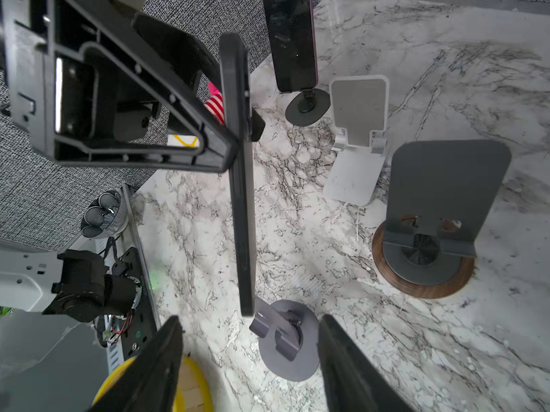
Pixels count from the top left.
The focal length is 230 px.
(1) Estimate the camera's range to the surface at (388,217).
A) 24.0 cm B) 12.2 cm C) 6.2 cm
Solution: A) 24.0 cm
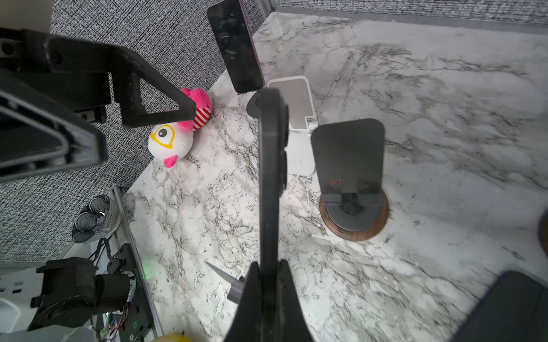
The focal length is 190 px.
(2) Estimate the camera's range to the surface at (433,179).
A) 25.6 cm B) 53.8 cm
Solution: A) 25.6 cm
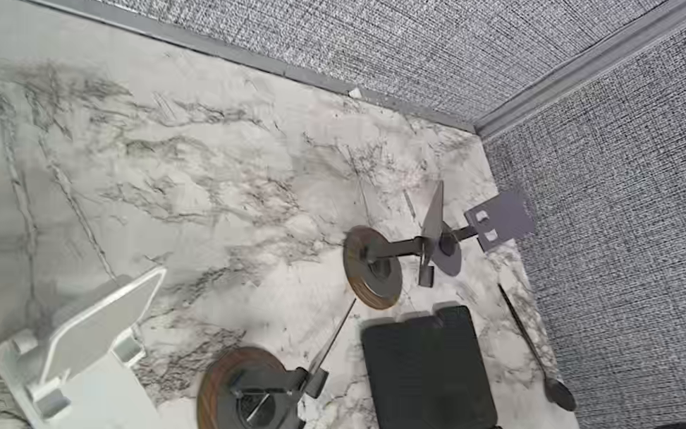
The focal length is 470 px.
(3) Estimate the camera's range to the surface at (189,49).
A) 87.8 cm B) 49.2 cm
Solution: B) 49.2 cm
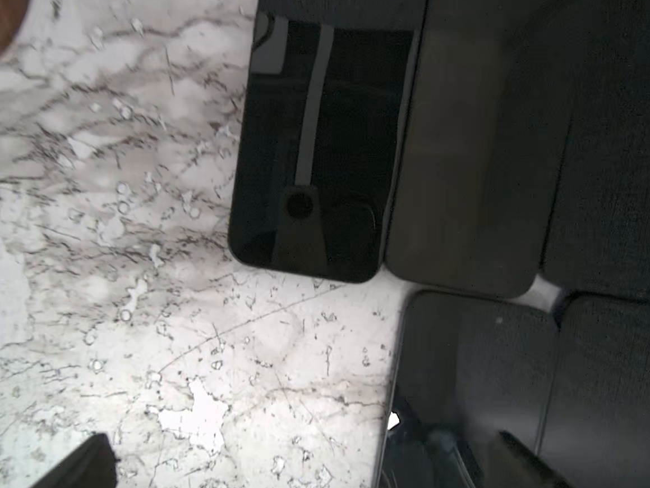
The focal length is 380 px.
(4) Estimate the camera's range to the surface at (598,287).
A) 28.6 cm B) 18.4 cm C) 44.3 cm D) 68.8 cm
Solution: B) 18.4 cm
